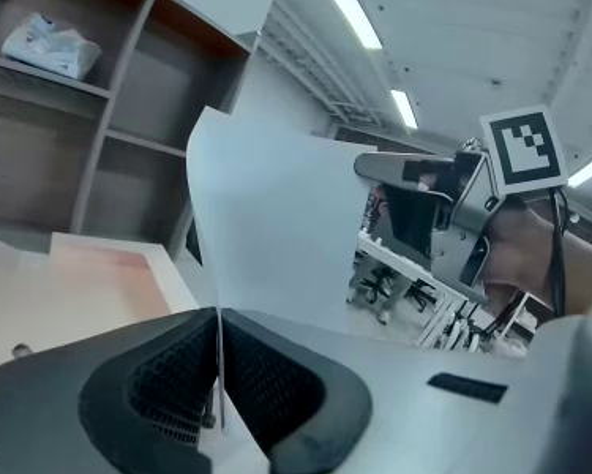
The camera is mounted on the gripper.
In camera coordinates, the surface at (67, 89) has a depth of 10 in.
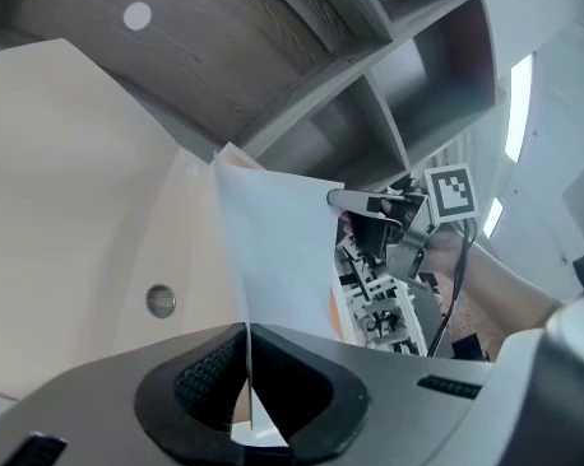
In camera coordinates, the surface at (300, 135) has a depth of 17 in.
